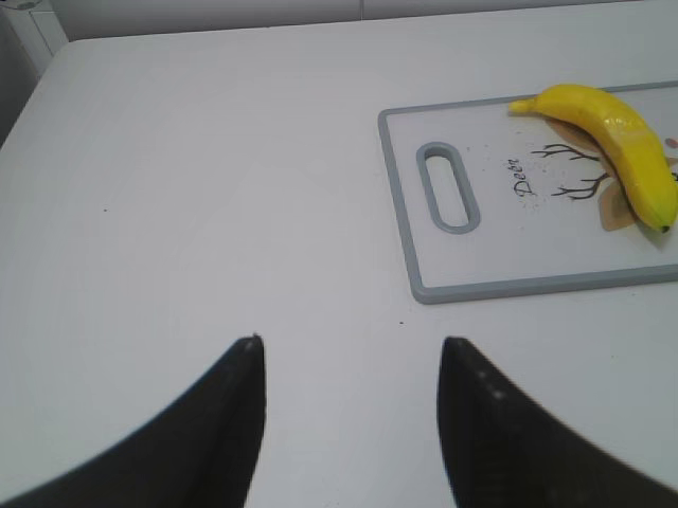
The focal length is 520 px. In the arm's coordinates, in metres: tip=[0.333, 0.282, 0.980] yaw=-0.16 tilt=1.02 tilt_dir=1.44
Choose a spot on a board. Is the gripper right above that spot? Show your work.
Board: at (509, 287)
Where the gripper would land: below the image
Offset right in the image ~ 0.112 m
Offset up in the image ~ 0.162 m
Image right, in the arm's axes = (cos(yaw), sin(yaw)) = (cos(-0.16), sin(-0.16)) = (0.987, -0.159)
Image up, in the arm's axes = (-sin(yaw), cos(yaw)) = (0.159, 0.987)
Move = offset right * image right + offset up * image up = 0.112 * (0.987, -0.159) + 0.162 * (0.159, 0.987) = (0.136, 0.142) m
Goal = tip + move = (0.333, 0.282) + (0.136, 0.142) = (0.469, 0.424) m
Distance to move = sqrt(0.136**2 + 0.142**2) = 0.197 m
Lined up (within 0.02 m)? 0.197 >= 0.02, so no
